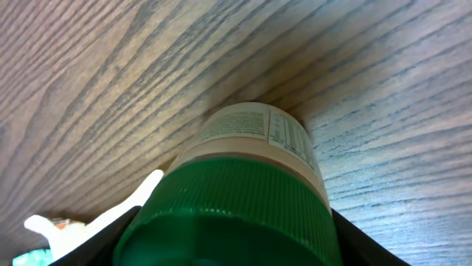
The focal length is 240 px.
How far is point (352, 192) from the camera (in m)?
0.14
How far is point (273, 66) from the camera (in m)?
0.12
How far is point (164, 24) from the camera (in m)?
0.13
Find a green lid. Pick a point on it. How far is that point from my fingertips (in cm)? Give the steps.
Where the fingertips would meet: pixel (233, 220), depth ≈ 9.5 cm
Green lid: pixel (230, 213), depth ≈ 5.5 cm
Ahead = object depth − fingertip depth = 5.5 − 9.5 = -4.0 cm
Right of the fingertips ≈ -0.1 cm
Down from the fingertips ≈ -1.6 cm
Total distance = √(ahead² + right² + down²) = √((-4.0)² + (-0.1)² + (-1.6)²) = 4.3 cm
